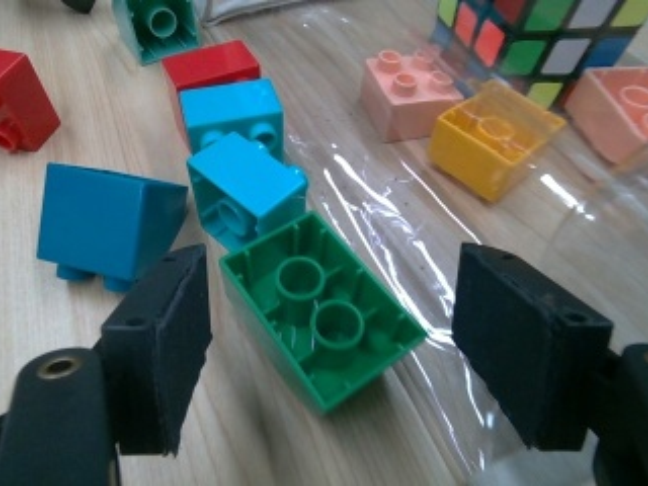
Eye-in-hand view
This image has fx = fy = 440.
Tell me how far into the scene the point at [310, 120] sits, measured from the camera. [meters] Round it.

Around 0.19m.

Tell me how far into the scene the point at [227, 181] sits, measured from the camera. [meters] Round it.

Around 0.12m.

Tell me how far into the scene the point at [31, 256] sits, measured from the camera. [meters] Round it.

Around 0.14m.

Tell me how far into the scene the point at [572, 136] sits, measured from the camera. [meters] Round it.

Around 0.19m.

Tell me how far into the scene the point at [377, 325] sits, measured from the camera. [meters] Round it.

Around 0.12m.

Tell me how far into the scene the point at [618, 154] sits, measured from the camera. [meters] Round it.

Around 0.18m.

